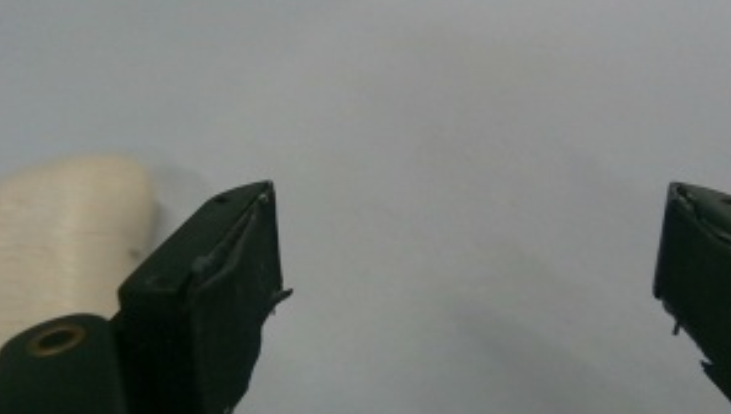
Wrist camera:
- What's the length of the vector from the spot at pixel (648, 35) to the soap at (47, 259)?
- 21.0 cm
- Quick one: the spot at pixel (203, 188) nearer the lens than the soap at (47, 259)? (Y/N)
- N
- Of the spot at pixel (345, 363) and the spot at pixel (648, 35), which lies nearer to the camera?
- the spot at pixel (345, 363)
